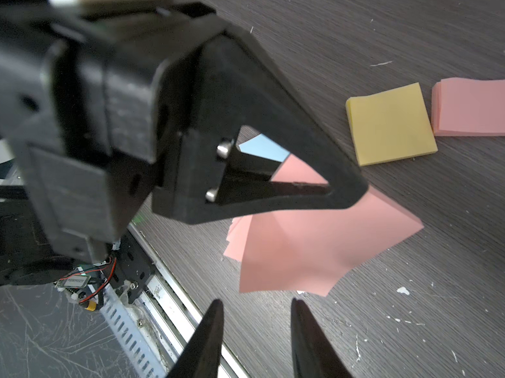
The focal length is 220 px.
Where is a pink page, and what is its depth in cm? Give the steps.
Pixel: (476, 107)
Edge pixels: (481, 135), (482, 80)
Apparent span = √((482 - 481)² + (135 - 80)²) = 55 px
True span ≈ 5.1 cm
Depth = focal length · true span / apparent span = 220 · 5.1 / 55 = 20.4 cm
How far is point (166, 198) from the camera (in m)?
0.086
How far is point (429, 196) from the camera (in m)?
0.227
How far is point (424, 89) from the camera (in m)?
0.241
